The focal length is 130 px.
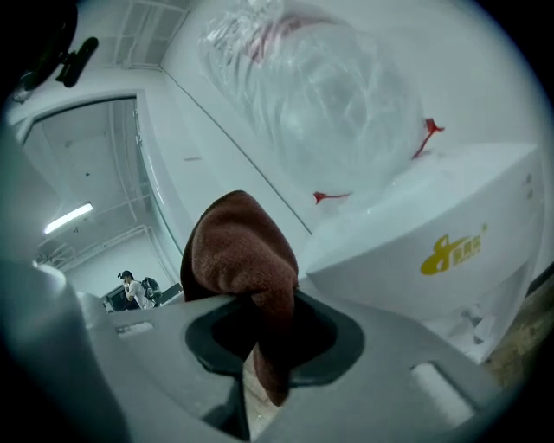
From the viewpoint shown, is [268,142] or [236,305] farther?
[268,142]

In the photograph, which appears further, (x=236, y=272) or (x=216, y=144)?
(x=216, y=144)

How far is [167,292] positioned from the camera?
101.59 inches

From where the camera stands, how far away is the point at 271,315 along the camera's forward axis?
0.245 feet

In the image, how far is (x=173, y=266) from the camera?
304.0 centimetres

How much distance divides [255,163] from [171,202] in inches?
15.12

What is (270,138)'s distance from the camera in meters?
0.375

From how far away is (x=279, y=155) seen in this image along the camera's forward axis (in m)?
0.383

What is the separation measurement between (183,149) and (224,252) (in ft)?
2.586

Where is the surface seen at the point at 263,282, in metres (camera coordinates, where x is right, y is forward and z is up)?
(-0.009, 0.075, -0.036)

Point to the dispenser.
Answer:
[433, 252]

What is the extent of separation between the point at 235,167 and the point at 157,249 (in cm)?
426.0

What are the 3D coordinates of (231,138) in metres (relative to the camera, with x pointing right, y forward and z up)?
(-0.184, 0.456, 0.334)

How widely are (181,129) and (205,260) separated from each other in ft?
3.049

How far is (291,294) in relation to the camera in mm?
80

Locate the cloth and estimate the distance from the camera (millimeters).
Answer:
[242, 252], 81 millimeters

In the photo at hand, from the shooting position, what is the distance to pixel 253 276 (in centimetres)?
7.5

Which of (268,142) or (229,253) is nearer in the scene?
(229,253)

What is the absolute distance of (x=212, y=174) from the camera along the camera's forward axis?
595 mm
